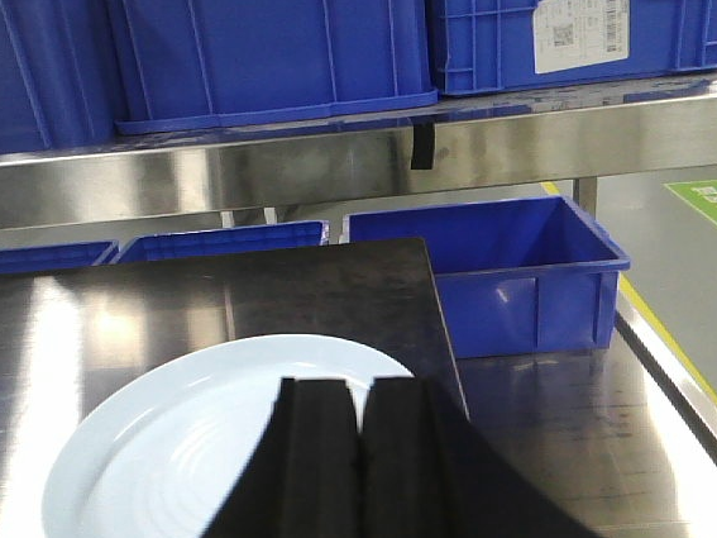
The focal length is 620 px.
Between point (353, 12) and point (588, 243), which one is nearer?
point (353, 12)

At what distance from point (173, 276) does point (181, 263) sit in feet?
0.082

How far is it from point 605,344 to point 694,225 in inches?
43.82

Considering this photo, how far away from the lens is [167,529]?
0.944ft

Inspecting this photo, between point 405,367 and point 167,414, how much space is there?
0.465 feet

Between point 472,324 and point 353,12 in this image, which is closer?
point 353,12

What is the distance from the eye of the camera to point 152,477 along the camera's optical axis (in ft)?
1.047

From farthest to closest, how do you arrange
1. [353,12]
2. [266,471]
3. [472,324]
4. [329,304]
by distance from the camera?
[472,324] → [353,12] → [329,304] → [266,471]

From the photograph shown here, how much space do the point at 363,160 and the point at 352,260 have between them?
0.086 m

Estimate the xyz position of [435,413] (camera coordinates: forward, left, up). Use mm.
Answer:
(103, -13, -24)

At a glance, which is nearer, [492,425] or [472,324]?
[492,425]

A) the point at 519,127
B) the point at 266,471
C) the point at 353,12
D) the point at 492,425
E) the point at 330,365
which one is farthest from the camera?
the point at 492,425

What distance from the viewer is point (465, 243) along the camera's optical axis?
45.40 inches

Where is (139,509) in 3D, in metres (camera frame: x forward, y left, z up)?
(0.301, 0.104, -0.114)

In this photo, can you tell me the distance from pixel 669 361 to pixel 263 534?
3.486ft

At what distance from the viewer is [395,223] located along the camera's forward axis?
114.1cm

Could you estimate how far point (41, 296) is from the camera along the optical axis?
53.4 centimetres

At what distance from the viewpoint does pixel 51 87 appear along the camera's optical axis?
59.1cm

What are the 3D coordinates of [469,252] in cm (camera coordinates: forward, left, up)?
(116.0, -20.7, 3.0)

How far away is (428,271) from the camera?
0.502 meters

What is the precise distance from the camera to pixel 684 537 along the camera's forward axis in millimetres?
758

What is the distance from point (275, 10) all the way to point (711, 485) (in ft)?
2.594

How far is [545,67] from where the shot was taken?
2.242 feet
